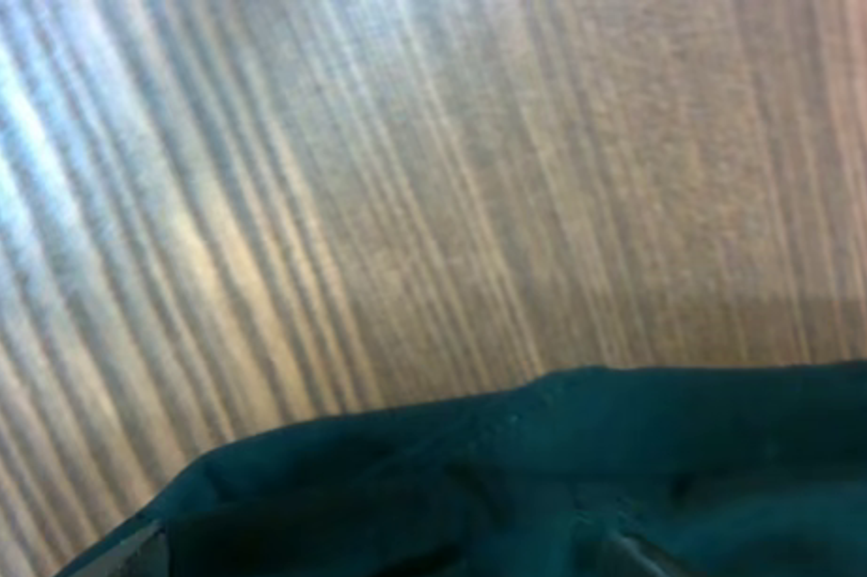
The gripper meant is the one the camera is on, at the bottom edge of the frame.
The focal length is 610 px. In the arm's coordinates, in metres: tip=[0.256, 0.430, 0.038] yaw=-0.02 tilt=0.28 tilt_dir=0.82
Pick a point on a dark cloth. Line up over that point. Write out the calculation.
Dark cloth: at (388, 534)
Going straight down, the gripper lands at: (366, 460)
Gap right in the image ≈ 0.004 m
Gap up in the image ≈ -0.015 m
Image right, in the arm's axes = (cos(yaw), sin(yaw)) = (cos(-0.02), sin(-0.02)) = (1.000, -0.020)
Image up, in the arm's axes = (-sin(yaw), cos(yaw)) = (0.020, 1.000)
Move = gap right × image right + gap up × image up = 0.004 × (1.000, -0.020) + (-0.015) × (0.020, 1.000) = (0.004, -0.015) m
Goal = tip + move = (0.256, 0.430) + (0.004, -0.015) = (0.260, 0.415) m
Distance to move = √(0.004² + (-0.015)²) = 0.016 m
Lined up already (within 0.02 m)? 0.016 < 0.02, so yes
